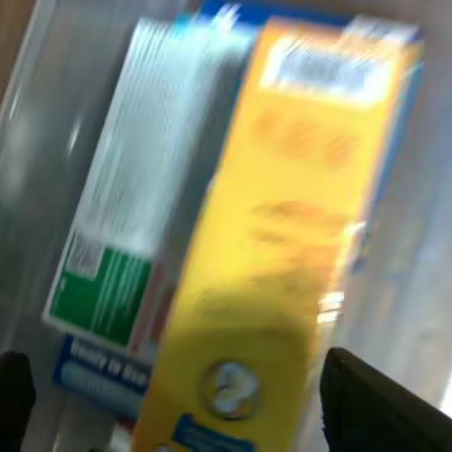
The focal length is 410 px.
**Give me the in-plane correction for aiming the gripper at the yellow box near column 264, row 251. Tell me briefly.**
Roughly 2.7 cm to the right and 1.7 cm up.

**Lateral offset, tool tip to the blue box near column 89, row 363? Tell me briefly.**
3.3 cm to the left or so.

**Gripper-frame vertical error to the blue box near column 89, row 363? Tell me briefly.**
You'd move 6.1 cm down.

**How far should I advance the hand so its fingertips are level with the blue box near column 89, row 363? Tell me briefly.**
About 6.4 cm.

